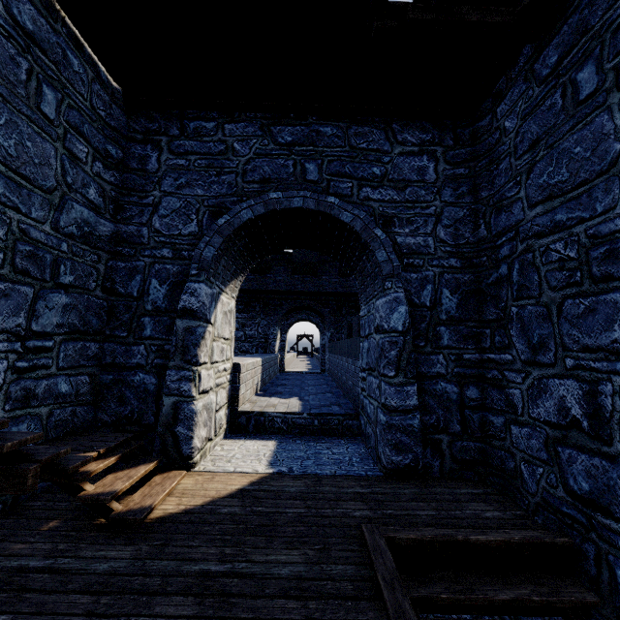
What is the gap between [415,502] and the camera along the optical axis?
3.81m

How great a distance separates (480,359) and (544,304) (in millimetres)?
1381

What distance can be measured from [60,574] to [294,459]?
3.24 m

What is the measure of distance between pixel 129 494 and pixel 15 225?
3.37m

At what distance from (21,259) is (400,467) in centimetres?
539

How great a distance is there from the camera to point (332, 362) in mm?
13961

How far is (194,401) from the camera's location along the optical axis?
4562 mm

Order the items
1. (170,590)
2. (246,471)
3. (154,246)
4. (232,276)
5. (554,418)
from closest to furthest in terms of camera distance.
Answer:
(170,590)
(554,418)
(246,471)
(154,246)
(232,276)

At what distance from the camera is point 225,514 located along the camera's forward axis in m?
3.42

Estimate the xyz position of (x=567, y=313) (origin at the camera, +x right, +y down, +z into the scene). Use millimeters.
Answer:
(2784, 37, 3355)

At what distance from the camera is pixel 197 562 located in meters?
2.66

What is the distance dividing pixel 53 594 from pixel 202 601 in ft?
3.62

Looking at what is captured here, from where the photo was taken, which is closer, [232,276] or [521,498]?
[521,498]

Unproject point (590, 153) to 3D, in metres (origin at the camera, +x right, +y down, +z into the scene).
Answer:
(2.84, -1.58, 3.14)

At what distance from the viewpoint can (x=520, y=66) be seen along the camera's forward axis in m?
4.25

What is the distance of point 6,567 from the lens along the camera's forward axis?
99.8 inches

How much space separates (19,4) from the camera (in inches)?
131

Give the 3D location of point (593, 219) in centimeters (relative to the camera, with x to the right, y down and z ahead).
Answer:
(282, -90, 308)

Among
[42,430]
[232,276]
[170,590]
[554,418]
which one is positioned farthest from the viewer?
[232,276]

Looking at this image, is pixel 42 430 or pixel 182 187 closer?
pixel 42 430

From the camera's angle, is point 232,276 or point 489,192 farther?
point 232,276

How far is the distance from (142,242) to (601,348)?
6.05m

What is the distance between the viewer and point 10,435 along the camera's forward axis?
249 centimetres
